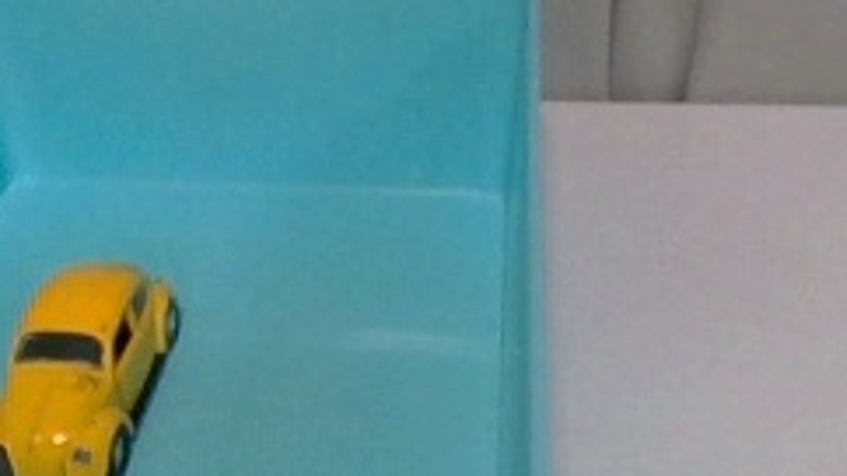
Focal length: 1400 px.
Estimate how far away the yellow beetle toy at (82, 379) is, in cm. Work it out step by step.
Physical size ≈ 4.5 cm
Endpoints: (13, 350), (142, 405)
Size in pixels = √((142 - 13)² + (405 - 350)²) = 140 px
Distance from the camera = focal length × physical size / size in pixels = 1400 × 4.5 / 140 = 45.0 cm
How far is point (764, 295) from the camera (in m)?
0.563
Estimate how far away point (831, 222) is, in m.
0.612
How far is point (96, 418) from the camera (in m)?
0.431
